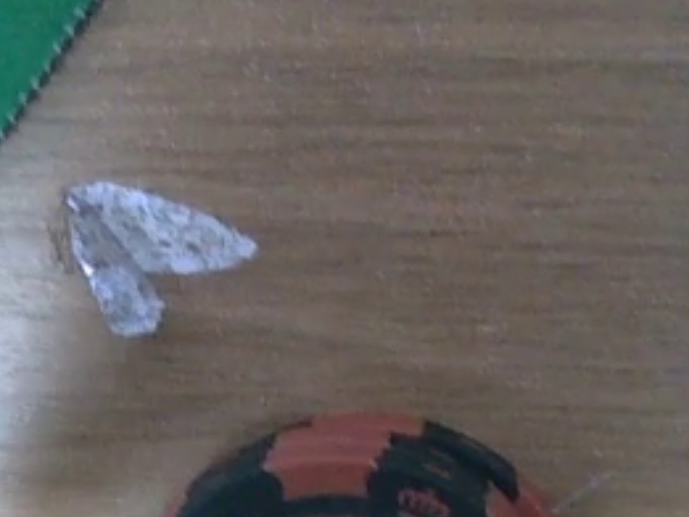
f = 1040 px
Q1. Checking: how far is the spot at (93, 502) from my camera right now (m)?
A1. Close to 0.103 metres.

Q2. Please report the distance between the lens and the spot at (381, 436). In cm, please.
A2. Roughly 9.4 centimetres.

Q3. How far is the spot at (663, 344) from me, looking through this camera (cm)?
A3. Looks like 9.4 centimetres.

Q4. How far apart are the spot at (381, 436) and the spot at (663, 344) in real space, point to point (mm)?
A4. That's roughly 27 millimetres.

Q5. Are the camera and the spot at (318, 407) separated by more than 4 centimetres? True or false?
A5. True.

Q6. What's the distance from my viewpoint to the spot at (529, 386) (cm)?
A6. Approximately 9.6 centimetres.

